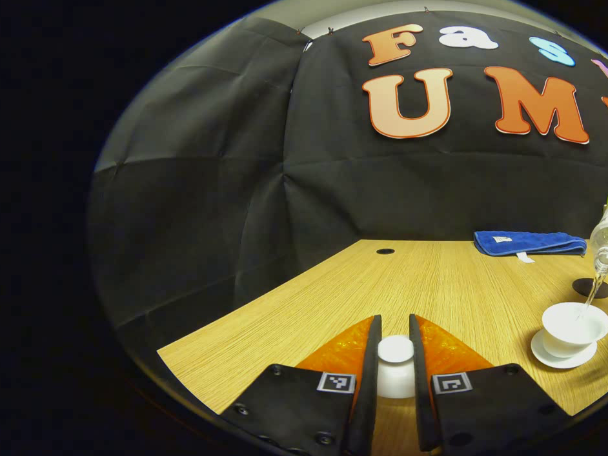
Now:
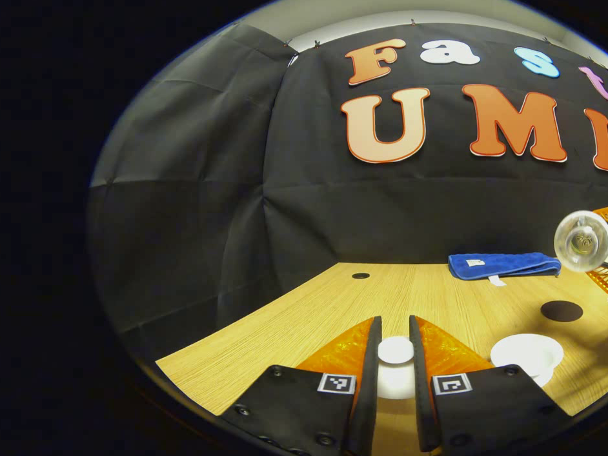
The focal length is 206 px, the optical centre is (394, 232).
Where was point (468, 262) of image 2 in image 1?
[495, 238]
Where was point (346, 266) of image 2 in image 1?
[369, 243]
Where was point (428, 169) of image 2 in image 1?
[453, 144]
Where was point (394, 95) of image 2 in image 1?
[417, 75]
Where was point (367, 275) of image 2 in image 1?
[392, 250]
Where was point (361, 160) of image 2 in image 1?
[385, 136]
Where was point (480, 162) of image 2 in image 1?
[506, 139]
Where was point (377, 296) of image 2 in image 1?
[405, 270]
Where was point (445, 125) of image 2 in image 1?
[469, 103]
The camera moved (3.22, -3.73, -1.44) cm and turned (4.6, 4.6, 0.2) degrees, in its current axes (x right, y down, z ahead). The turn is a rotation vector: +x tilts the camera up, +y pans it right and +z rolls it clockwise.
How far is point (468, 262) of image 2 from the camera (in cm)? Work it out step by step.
In image 1: (495, 238)
Lens distortion: too large to triangulate
Depth by eye ≈ 65.0 cm
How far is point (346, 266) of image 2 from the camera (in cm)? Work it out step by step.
In image 1: (369, 243)
Lens distortion: too large to triangulate
Depth by eye ≈ 74.5 cm
